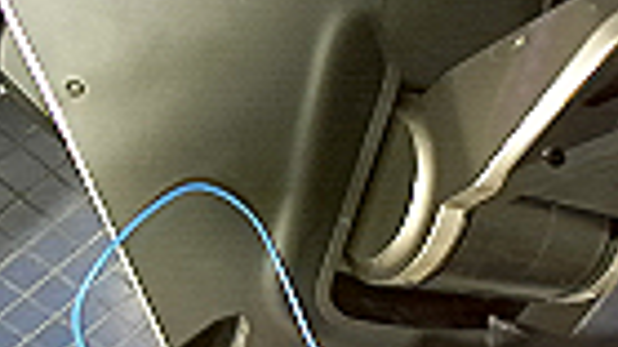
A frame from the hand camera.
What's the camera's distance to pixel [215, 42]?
250 millimetres.
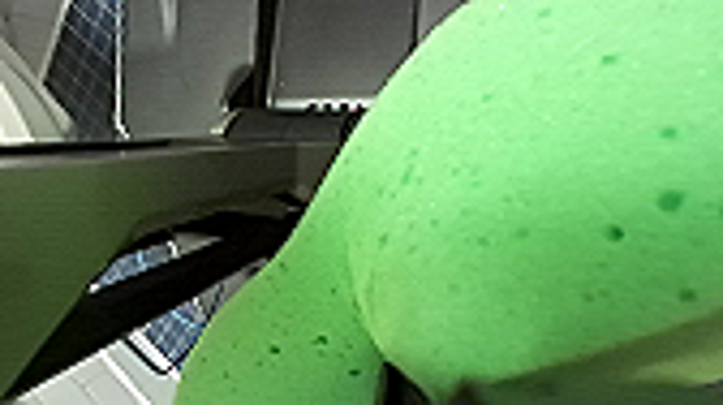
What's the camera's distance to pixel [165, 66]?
490 millimetres.
